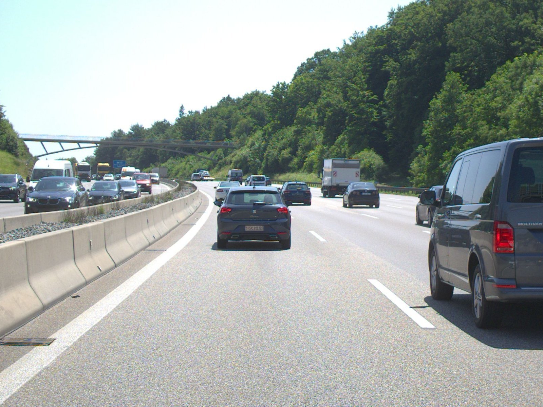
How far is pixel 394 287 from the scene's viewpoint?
1708 cm

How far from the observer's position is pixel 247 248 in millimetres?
26865

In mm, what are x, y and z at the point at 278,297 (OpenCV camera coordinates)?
(93, 1254, 15520)

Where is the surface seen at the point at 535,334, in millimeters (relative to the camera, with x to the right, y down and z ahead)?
(2411, 1190, 10582)

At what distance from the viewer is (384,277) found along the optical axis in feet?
61.8

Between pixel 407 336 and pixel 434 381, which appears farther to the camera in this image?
pixel 407 336

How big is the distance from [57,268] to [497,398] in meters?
7.63

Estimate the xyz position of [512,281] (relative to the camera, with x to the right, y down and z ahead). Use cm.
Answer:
(222, 71, 1066)

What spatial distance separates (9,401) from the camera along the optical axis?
8207 millimetres

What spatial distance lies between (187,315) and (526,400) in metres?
6.04

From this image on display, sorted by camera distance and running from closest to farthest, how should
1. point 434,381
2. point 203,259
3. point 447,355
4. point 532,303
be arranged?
point 434,381, point 532,303, point 447,355, point 203,259

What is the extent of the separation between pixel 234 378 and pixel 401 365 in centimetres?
156

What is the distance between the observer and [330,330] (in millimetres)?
12205

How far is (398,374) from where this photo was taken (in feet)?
30.9

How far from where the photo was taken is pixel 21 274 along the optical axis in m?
12.5

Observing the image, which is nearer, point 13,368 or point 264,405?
point 264,405

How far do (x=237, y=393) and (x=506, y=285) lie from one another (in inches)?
146

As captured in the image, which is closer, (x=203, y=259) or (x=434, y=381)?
(x=434, y=381)

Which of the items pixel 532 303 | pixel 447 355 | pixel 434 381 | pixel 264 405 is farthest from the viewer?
pixel 447 355

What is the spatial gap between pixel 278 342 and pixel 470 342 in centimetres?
186

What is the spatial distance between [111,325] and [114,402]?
4.34 m

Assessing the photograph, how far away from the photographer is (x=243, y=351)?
10559 mm

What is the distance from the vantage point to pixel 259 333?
1210cm
